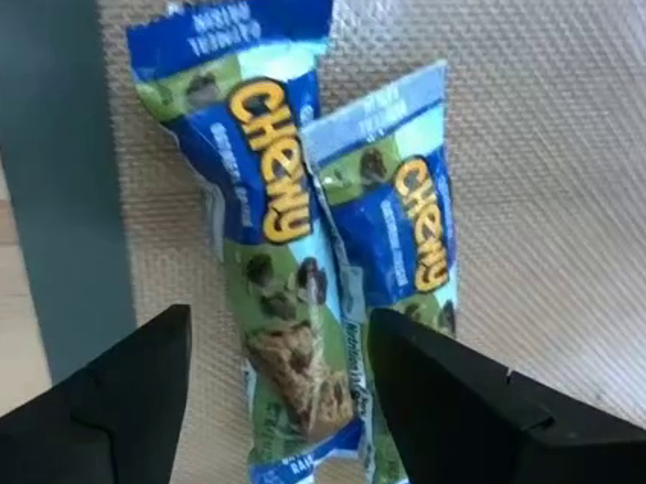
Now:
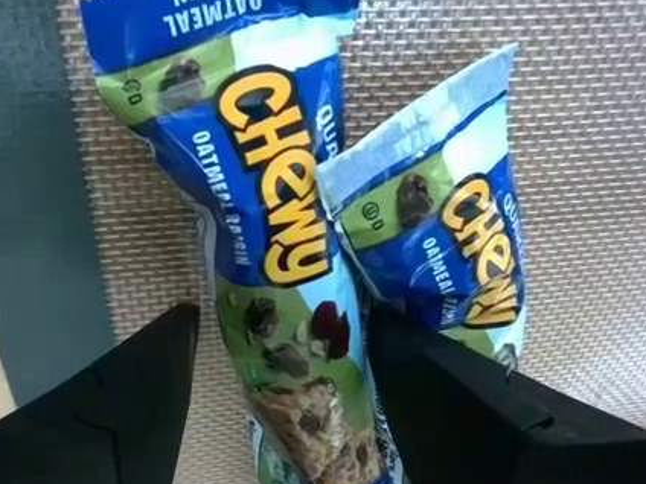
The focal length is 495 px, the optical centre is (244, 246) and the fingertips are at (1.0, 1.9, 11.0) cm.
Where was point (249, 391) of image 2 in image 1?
[246, 338]
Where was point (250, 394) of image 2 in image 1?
[248, 341]
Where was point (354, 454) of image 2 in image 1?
[331, 391]
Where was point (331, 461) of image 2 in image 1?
[313, 396]
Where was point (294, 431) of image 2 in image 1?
[285, 369]
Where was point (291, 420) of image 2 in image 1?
[282, 360]
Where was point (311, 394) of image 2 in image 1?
[298, 336]
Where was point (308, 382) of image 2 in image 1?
[296, 325]
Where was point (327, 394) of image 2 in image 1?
[311, 335]
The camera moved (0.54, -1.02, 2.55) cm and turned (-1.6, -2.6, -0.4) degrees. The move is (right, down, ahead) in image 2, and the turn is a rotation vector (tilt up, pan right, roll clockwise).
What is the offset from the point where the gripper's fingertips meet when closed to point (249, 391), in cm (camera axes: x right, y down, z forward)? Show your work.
Same point in image 1: (246, 338)
Lens distortion: small
Without the rotation = (246, 338) rotated by (1.6, 2.6, 0.4) degrees = (268, 324)
Disparity in y = 324 - 391 = -67 px
Pixels from centre = 324 - 246 = 78 px
Depth = (focal length · move down - pixels from centre · move ahead) / disparity = (495 · (-1.02) - 78 · 2.55) / (-67) = (-504.9 - 198.9) / (-67) = -703.8 / (-67) = 10.5 cm
Right of the camera = (x - centre x) · depth / focal length = (249 - 244) · 10.5 / 495 = 0.1 cm
Down from the camera = (y - centre y) · depth / focal length = (391 - 246) · 10.5 / 495 = 3.1 cm
Offset = (right, down, depth) - fingertips = (0.1, 3.1, 10.5) - (1.0, 1.9, 11.0) = (-0.9, 1.2, -0.5) cm
Would the fingertips close on that exact spot? yes
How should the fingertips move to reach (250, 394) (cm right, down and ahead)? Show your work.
Same point in image 1: (248, 341)
Lens distortion: small
Without the rotation = (248, 341) rotated by (1.6, 2.6, 0.4) degrees = (270, 327)
Disparity in y = 327 - 394 = -67 px
Pixels from centre = 327 - 246 = 81 px
Depth = (focal length · move down - pixels from centre · move ahead) / disparity = (495 · (-1.02) - 81 · 2.55) / (-67) = (-504.9 - 206.55) / (-67) = -711.45 / (-67) = 10.6 cm
Right of the camera = (x - centre x) · depth / focal length = (250 - 244) · 10.6 / 495 = 0.1 cm
Down from the camera = (y - centre y) · depth / focal length = (394 - 246) · 10.6 / 495 = 3.2 cm
Offset = (right, down, depth) - fingertips = (0.1, 3.2, 10.6) - (1.0, 1.9, 11.0) = (-0.9, 1.3, -0.4) cm
Would the fingertips close on that exact spot? maybe
